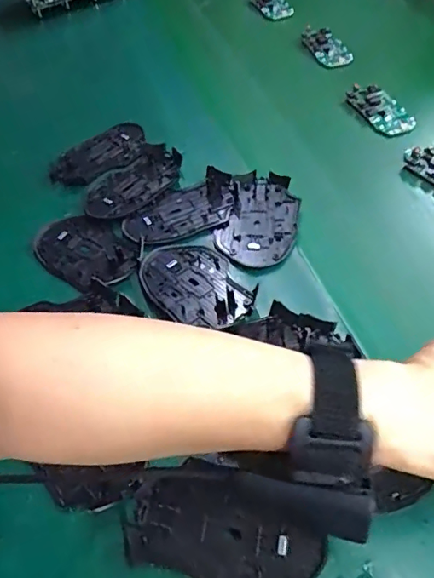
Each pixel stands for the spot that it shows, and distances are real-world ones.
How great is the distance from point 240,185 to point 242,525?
305 millimetres

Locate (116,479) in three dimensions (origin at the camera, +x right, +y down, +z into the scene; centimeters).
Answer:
(-6.7, 12.6, 32.0)

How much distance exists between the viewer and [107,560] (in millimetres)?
299

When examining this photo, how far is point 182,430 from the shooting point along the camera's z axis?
0.737ft

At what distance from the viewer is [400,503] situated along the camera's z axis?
12.04 inches

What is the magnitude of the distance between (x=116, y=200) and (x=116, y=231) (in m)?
0.04

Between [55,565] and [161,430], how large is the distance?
15.3 centimetres

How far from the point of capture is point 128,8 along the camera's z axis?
754 millimetres

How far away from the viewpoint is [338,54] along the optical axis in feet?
2.09

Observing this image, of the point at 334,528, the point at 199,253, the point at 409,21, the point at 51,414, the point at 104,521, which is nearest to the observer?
the point at 51,414

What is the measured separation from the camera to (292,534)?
28.5cm

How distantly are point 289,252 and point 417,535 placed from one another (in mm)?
236

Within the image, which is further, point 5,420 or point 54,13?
point 54,13

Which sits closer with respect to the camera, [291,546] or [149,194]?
[291,546]

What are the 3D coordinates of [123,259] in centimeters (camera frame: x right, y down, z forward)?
(-8.6, -2.7, 44.1)

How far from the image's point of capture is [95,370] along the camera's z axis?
0.21 metres

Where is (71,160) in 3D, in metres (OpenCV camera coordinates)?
(-0.166, -0.146, 0.545)

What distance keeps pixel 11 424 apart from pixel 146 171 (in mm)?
350

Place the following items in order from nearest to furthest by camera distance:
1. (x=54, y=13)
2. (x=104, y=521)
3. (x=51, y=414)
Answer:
(x=51, y=414) < (x=104, y=521) < (x=54, y=13)

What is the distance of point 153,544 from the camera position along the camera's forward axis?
30.0cm

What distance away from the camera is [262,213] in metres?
0.47

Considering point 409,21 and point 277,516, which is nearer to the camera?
point 277,516

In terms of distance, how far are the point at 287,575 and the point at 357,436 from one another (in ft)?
0.39
